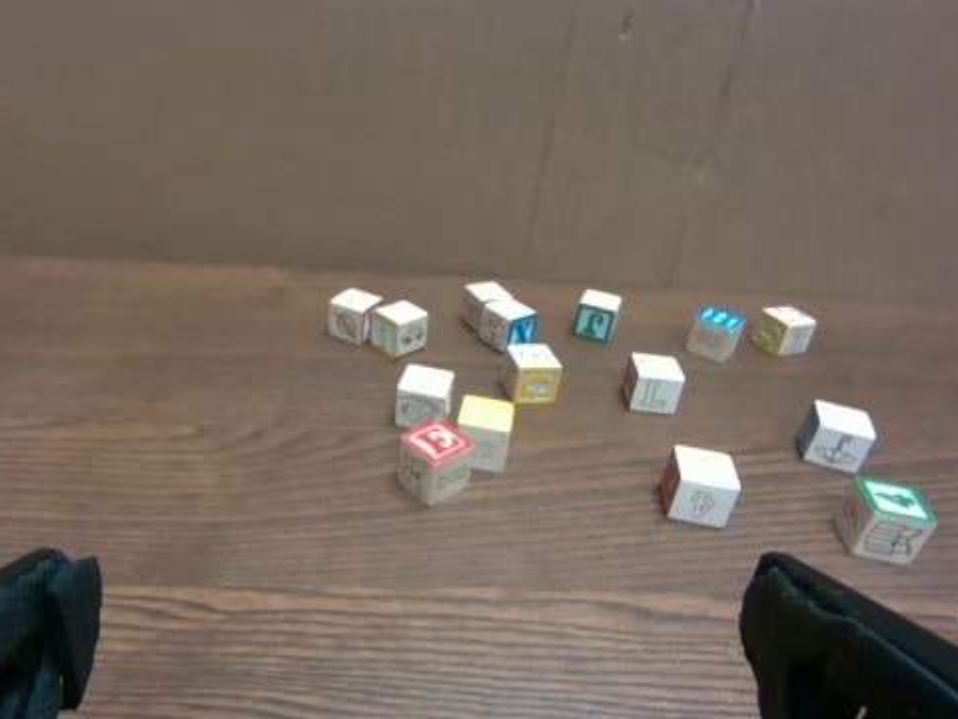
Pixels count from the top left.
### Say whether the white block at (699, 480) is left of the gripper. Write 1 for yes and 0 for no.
0

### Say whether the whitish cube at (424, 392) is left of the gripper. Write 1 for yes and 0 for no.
0

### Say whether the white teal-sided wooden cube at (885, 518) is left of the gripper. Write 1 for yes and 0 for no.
0

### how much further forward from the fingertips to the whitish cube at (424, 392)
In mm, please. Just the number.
273

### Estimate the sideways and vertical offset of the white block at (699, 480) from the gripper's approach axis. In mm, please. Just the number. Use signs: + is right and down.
[159, 133]

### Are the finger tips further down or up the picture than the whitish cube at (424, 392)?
down

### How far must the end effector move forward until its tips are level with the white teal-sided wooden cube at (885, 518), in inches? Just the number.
7.4

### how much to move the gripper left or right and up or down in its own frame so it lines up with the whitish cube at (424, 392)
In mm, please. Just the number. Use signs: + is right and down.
[16, 117]

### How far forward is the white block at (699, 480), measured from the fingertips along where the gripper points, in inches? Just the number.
8.1

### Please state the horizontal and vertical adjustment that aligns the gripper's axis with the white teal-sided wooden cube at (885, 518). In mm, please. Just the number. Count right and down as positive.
[248, 143]

